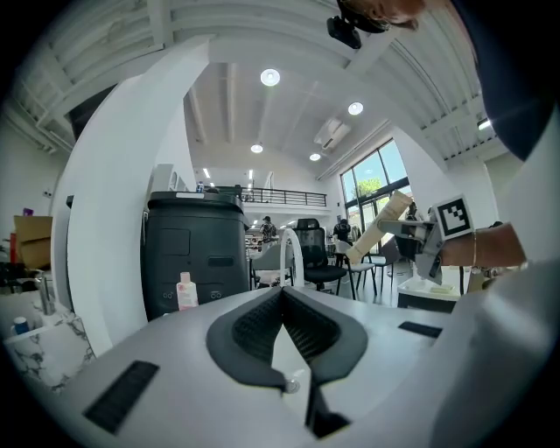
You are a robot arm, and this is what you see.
quick q: the spot at (224, 157) farther from cam than the toothbrush at (370, 234)?
yes

Distance of the spot at (353, 167) from the lens?
around 5.42 metres

From this vantage point, how far off is the spot at (297, 147)?
around 5.82 metres

Of the spot at (191, 226) and the spot at (256, 262), which is a longer way from the camera?
the spot at (256, 262)

What is the depth value of the spot at (302, 136)?
around 5.20 metres

What's the camera depth reading for the spot at (193, 214)?
around 0.56 metres

